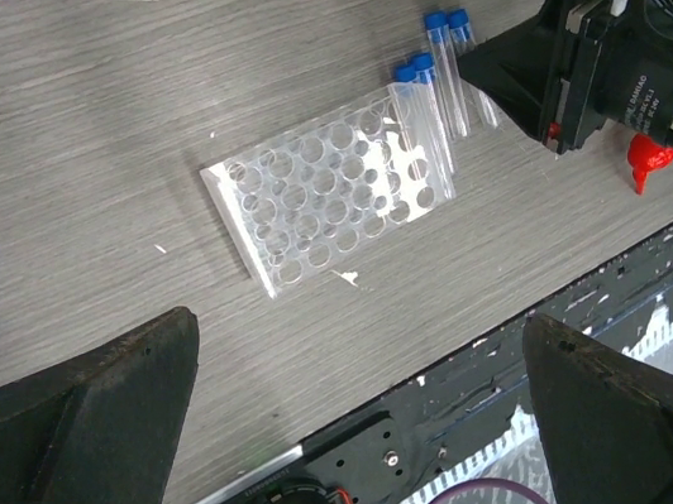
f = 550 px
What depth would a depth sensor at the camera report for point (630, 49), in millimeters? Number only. 242
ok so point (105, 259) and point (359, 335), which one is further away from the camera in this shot point (359, 335)
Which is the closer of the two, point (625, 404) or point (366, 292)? point (625, 404)
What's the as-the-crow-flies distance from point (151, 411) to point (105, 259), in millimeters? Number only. 203
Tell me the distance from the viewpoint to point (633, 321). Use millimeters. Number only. 504
